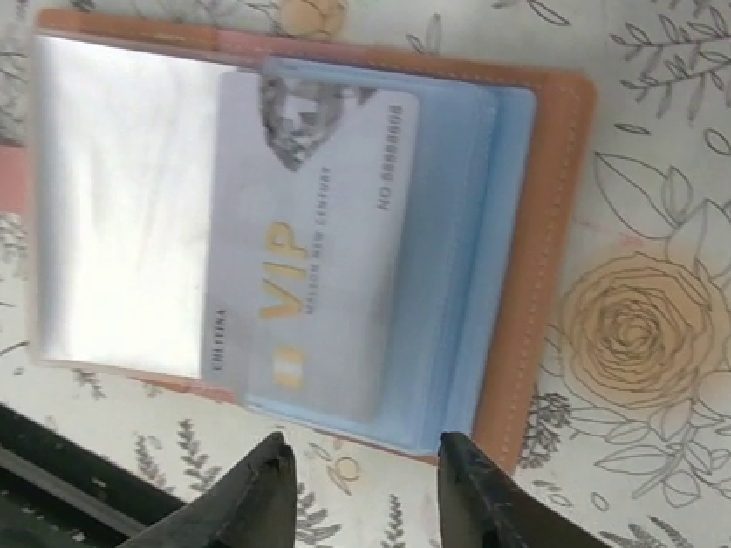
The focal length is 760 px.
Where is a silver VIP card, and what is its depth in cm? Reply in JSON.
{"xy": [314, 157], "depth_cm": 19.4}
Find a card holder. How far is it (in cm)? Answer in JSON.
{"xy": [484, 393], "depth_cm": 19.3}
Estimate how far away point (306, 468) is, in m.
0.229
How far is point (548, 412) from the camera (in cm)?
19.8
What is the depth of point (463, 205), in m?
0.181
